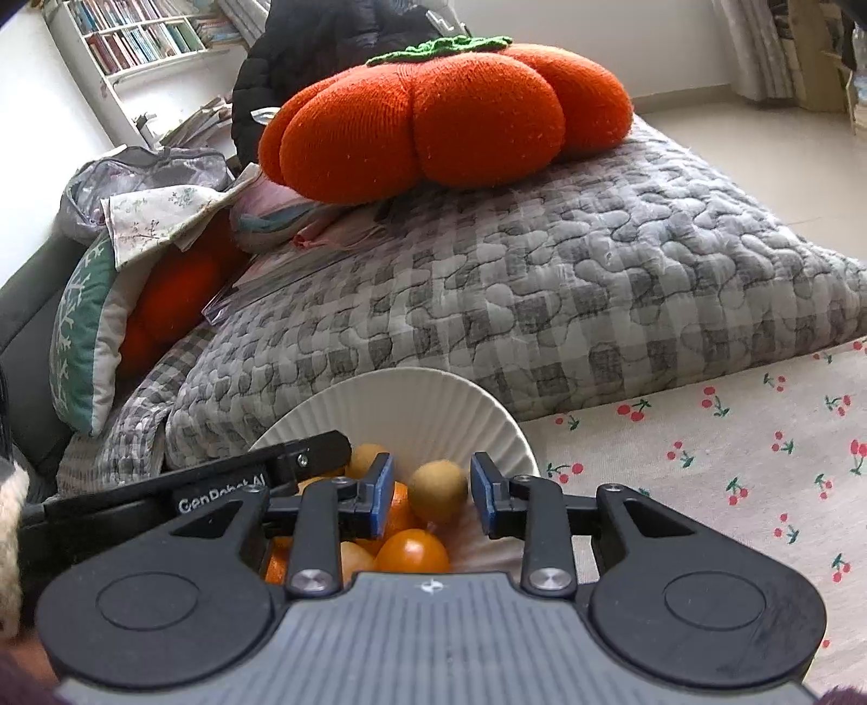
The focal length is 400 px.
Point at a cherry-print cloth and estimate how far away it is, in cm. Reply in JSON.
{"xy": [704, 461], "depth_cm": 14.7}
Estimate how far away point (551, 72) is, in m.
0.236
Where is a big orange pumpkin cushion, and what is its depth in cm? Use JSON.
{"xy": [445, 113], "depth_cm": 23.3}
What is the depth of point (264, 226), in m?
0.454
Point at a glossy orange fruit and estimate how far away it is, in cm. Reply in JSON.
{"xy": [413, 550], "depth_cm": 14.4}
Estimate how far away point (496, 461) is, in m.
0.163
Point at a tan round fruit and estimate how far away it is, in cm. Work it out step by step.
Pixel: (436, 491)
Edges: (435, 461), (441, 526)
Size in the image = sqrt((441 - 435)^2 + (526 - 461)^2) = 65 px
Real size: about 2.8 cm
Distance from the camera = focal length * real size / size in the image = 400 * 2.8 / 65 = 17.2 cm
